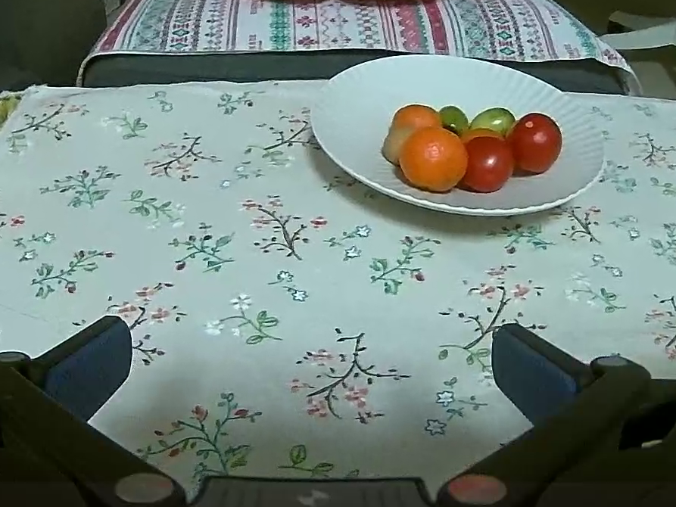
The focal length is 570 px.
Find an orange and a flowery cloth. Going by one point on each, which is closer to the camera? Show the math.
Orange: pixel (431, 157), depth ≈ 33.9 cm
Flowery cloth: pixel (313, 324), depth ≈ 29.3 cm
Depths: 29.3 < 33.9
Closer to the camera: flowery cloth
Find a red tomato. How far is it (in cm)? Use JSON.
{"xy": [532, 139], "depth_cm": 35.3}
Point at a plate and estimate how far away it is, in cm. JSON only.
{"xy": [351, 116], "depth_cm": 41.6}
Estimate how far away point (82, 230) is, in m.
0.347
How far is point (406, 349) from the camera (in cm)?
28.0
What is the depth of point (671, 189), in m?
0.394
